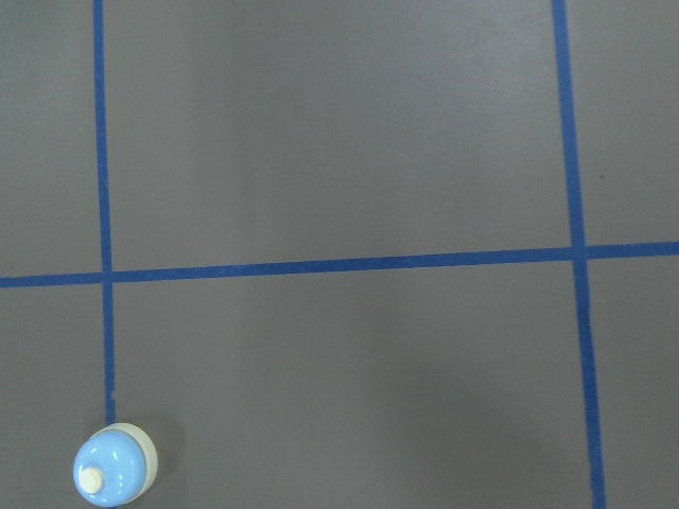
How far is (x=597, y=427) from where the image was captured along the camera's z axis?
0.361 metres

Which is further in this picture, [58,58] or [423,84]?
[58,58]

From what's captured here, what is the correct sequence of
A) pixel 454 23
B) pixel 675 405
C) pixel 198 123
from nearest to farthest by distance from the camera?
1. pixel 675 405
2. pixel 454 23
3. pixel 198 123

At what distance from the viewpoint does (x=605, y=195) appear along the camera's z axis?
0.368 m

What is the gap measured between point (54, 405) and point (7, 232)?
0.166 metres

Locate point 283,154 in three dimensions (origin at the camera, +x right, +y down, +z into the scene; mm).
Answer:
(-47, -83, 411)

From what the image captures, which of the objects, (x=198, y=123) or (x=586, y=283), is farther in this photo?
(x=198, y=123)

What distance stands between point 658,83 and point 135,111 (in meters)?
0.427

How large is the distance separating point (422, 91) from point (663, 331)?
0.256m

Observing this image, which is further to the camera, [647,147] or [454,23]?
[454,23]

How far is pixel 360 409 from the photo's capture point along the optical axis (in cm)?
39.2

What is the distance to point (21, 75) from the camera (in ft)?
1.505

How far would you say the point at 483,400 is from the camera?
1.233 feet

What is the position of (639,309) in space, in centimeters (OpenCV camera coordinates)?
(22.1, 4.2, 36.0)

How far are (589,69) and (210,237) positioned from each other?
0.331 m

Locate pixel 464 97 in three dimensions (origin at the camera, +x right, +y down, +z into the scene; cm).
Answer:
(9.9, -12.4, 38.8)

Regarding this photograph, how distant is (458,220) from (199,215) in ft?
0.713

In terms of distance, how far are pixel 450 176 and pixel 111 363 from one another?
0.331 meters

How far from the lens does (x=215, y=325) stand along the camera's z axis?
0.415 metres

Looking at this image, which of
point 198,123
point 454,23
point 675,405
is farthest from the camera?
point 198,123

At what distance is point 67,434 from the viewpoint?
0.435 meters

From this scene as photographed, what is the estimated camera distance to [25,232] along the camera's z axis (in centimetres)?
45.1

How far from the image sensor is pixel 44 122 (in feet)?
1.484
